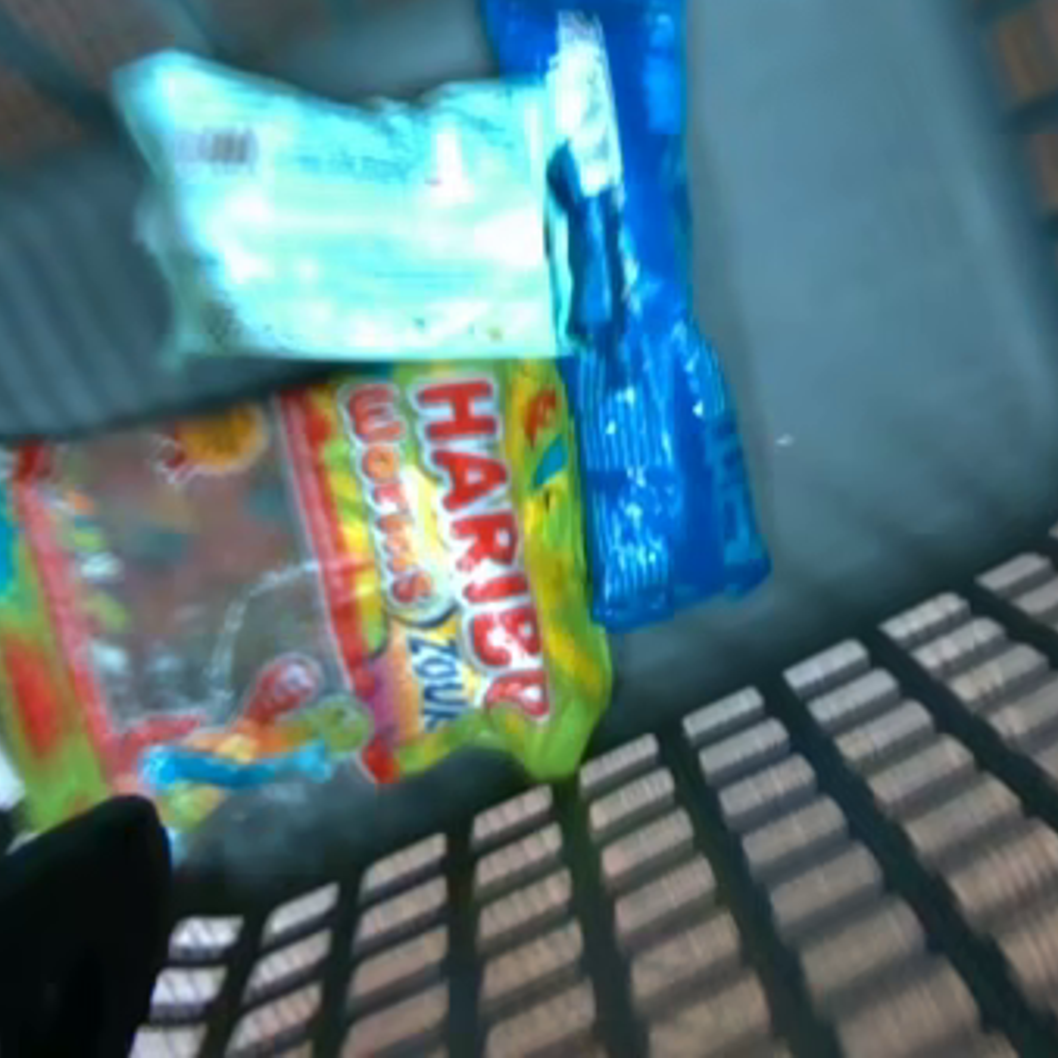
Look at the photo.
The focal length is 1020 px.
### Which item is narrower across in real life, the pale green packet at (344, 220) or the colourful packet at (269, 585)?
pale green packet

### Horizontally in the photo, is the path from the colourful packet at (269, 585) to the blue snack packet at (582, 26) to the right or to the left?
right

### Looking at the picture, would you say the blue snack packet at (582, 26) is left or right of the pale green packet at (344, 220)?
right

